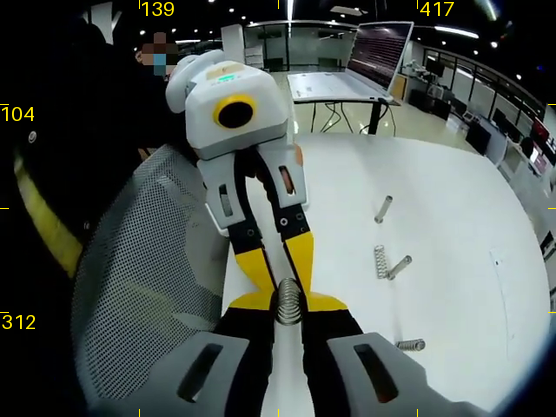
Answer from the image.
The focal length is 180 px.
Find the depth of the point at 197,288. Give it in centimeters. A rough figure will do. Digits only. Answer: 23
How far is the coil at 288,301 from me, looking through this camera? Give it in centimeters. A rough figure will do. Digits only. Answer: 11
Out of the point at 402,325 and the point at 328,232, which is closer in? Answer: point at 402,325
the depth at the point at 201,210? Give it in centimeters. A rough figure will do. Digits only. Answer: 27
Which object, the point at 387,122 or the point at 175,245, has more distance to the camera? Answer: point at 387,122
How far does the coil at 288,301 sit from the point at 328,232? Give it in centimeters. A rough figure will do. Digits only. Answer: 20
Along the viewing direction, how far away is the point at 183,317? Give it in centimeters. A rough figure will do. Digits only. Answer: 19
